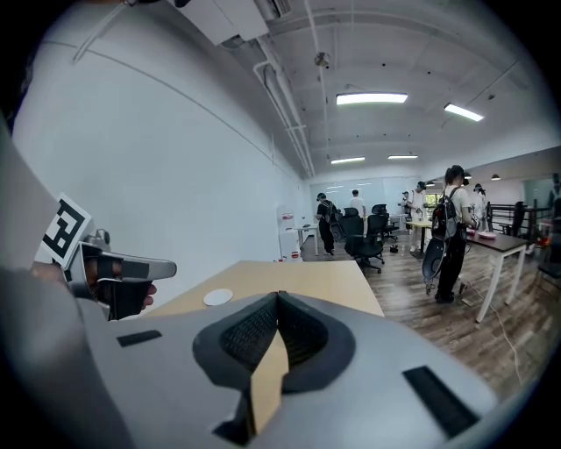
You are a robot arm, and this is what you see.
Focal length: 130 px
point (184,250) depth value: 0.69 meters.
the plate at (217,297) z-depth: 0.59 meters.
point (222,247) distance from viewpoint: 1.01 meters.
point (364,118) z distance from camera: 2.75 meters.
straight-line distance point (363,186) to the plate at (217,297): 5.68 meters.
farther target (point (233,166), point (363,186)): Point (363,186).
